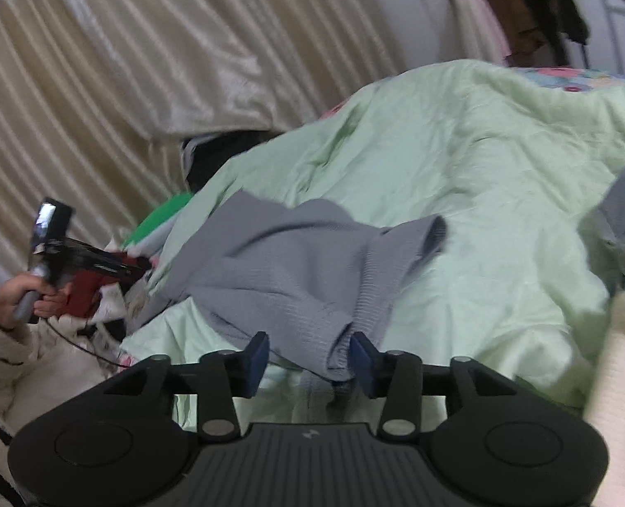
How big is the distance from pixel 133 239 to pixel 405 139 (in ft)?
2.62

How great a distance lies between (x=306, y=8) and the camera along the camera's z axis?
119.1 cm

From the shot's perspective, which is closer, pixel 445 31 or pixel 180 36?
pixel 180 36

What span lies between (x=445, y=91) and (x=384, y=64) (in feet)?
4.01

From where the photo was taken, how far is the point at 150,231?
2.728 ft

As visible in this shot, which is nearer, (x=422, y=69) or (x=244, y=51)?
(x=422, y=69)

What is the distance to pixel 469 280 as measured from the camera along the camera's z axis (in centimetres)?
23.3

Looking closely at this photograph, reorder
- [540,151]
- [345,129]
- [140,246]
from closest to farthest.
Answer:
[540,151], [345,129], [140,246]

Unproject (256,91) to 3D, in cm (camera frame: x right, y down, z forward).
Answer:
(-20.8, -61.1, 103.9)

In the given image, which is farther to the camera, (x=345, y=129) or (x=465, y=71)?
(x=345, y=129)

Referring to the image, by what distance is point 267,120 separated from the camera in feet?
3.44

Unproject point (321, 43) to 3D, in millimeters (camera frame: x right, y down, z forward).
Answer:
(47, -1054, 1299)

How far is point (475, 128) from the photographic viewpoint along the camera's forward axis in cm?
42.0

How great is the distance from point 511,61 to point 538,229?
106.2 centimetres

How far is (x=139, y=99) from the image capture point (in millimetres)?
917

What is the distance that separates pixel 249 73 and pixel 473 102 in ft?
2.91

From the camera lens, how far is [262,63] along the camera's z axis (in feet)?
3.58

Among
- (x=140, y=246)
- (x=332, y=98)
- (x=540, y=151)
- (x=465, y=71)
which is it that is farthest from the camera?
(x=332, y=98)

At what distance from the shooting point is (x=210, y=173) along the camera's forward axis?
3.438 feet

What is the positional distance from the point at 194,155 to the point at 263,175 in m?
0.41

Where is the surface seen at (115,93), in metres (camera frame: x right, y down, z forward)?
(-0.746, -0.623, 0.892)

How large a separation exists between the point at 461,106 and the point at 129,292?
84.5 cm

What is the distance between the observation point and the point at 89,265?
0.34m
